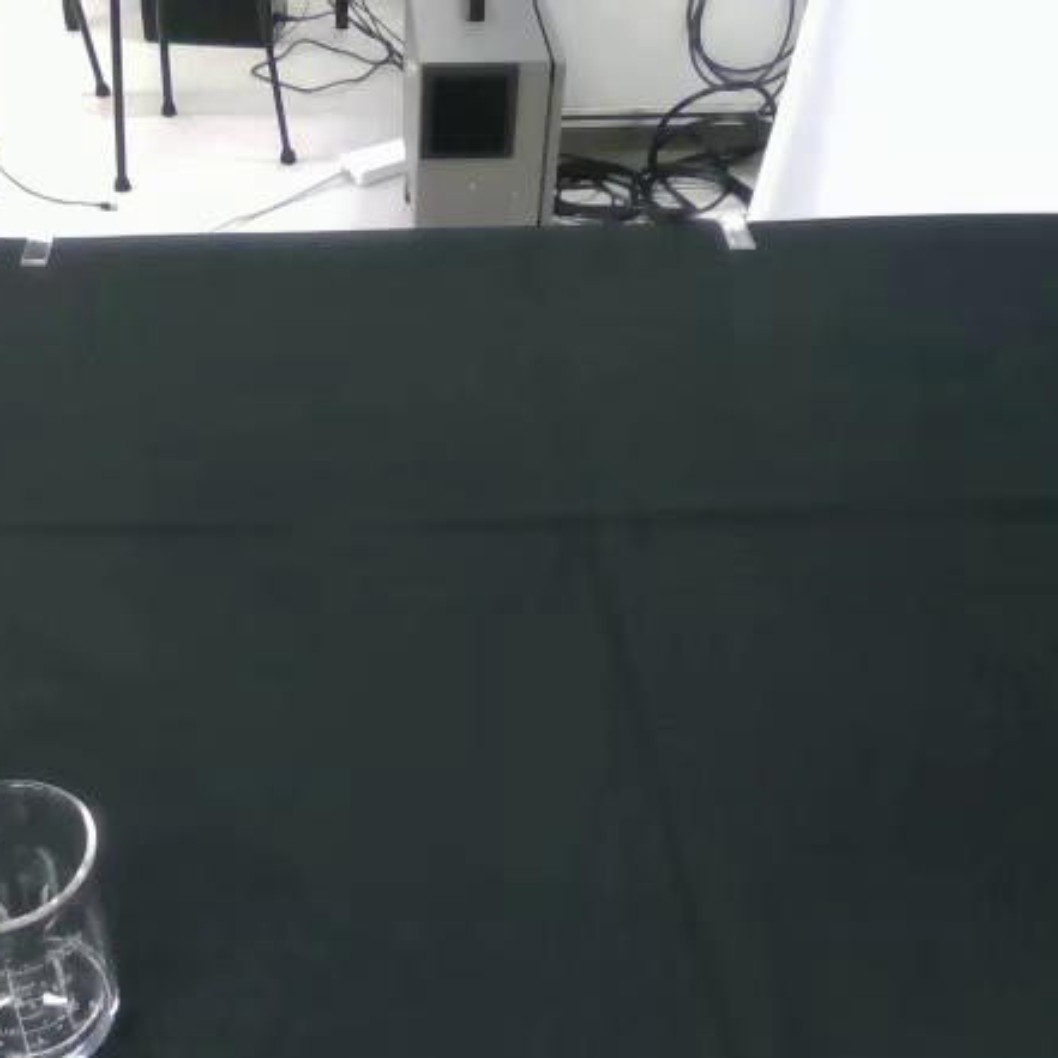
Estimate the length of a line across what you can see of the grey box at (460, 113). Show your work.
Real size: about 23.9 cm
Edge pixels: (406, 113), (560, 113)
Apparent size = 560 - 406 = 154 px
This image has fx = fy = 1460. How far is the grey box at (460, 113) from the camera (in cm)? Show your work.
Distance from the camera = focal length * real size / apparent size = 1460 * 23.9 / 154 = 226.6 cm
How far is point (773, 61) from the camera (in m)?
2.61
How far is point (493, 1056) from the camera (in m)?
0.56
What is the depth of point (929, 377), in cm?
91.2
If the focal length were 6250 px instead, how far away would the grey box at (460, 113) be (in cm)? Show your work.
Distance from the camera = focal length * real size / apparent size = 6250 * 23.9 / 154 = 970.0 cm
